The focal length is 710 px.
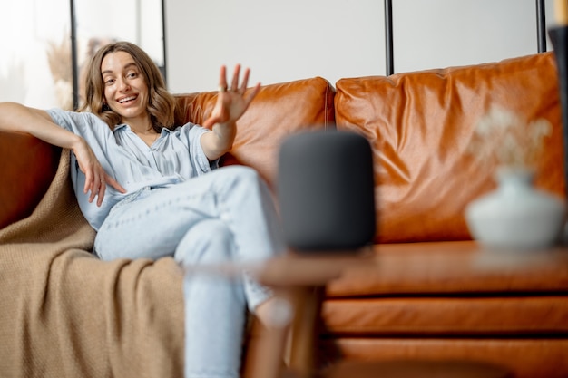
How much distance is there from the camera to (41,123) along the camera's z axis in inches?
72.6

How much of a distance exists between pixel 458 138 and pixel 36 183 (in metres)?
1.14

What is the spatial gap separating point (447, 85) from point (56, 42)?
238cm

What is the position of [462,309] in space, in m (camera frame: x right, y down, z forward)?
(0.38, 0.26, 1.51)

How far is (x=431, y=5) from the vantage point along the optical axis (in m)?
3.13

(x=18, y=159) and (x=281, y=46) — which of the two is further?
(x=281, y=46)

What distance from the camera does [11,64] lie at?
3.70 m

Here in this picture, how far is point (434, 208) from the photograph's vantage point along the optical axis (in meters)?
1.92

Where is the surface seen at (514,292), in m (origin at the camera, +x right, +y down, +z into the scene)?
(0.49, 0.22, 1.53)

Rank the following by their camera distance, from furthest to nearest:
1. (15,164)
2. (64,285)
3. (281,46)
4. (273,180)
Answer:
(281,46) > (273,180) > (15,164) > (64,285)

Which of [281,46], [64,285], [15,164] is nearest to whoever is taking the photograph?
[64,285]

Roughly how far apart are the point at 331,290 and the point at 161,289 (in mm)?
385

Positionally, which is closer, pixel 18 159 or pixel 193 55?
pixel 18 159

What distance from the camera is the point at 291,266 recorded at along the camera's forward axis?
2.51 feet

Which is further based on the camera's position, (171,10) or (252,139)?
(171,10)

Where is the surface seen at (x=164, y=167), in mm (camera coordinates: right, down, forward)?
(-335, -61, 2002)

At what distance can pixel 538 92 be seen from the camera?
6.43 feet

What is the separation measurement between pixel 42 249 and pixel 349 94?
3.32 ft

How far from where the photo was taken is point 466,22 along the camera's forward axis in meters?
3.08

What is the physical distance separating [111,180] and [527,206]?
1242 millimetres

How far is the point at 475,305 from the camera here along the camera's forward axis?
151cm

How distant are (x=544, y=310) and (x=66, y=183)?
122 cm

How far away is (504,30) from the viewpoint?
3.04 metres
